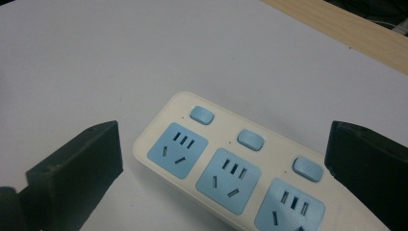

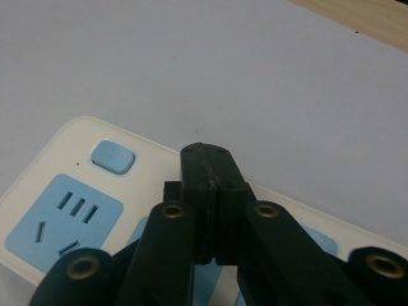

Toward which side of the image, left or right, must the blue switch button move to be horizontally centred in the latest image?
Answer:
right
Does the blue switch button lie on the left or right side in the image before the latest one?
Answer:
right
